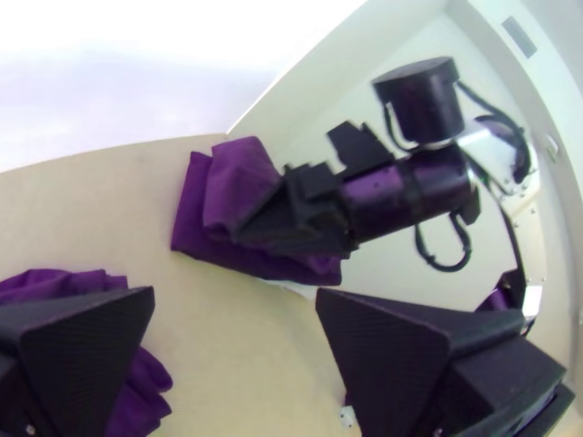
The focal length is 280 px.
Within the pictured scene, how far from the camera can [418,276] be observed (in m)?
1.58

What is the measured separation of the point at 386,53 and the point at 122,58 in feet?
5.06

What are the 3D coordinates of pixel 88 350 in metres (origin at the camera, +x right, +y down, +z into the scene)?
(-0.050, 0.035, 0.051)

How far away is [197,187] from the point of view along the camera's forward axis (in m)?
0.41

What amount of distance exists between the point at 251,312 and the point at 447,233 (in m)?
1.39

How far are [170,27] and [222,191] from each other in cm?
33.4

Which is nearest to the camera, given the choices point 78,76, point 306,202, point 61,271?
point 306,202

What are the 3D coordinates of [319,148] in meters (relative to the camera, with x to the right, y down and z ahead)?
(0.196, -0.462, 1.822)

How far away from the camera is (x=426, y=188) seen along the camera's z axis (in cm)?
19.9

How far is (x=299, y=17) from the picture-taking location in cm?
63.1

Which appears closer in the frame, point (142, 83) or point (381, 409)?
point (381, 409)

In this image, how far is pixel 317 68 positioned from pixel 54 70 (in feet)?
3.27

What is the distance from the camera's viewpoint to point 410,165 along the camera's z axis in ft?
0.67

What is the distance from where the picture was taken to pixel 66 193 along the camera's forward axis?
0.932ft

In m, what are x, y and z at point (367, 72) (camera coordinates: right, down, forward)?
(0.510, -0.894, 1.532)

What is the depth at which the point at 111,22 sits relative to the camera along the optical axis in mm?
281

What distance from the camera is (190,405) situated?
269 mm

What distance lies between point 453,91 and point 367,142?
0.290ft

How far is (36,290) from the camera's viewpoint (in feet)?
0.60

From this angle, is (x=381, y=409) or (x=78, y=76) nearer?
(x=381, y=409)

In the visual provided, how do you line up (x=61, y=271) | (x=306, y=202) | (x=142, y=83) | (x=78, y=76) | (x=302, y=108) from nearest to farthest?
1. (x=306, y=202)
2. (x=61, y=271)
3. (x=78, y=76)
4. (x=142, y=83)
5. (x=302, y=108)

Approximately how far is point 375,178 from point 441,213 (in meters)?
0.07
